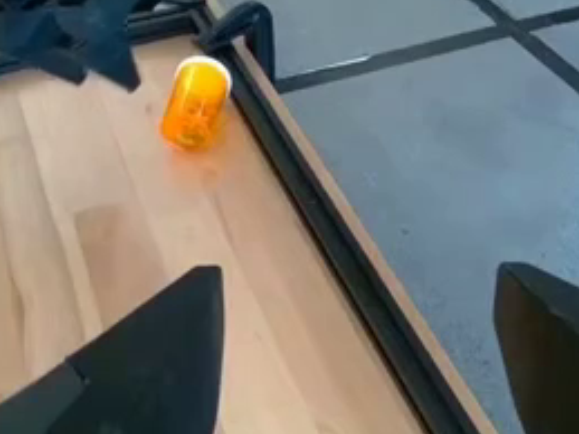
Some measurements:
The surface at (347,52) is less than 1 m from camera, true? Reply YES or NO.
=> NO
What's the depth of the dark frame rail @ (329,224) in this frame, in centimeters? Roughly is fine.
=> I'd say 49 cm.
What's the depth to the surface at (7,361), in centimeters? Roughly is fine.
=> The depth is 43 cm.
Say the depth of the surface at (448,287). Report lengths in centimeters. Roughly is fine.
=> Close to 145 cm.
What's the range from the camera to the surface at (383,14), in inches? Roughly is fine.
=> It's 87 in away.
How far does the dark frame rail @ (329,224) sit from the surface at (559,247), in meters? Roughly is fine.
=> About 1.18 m.
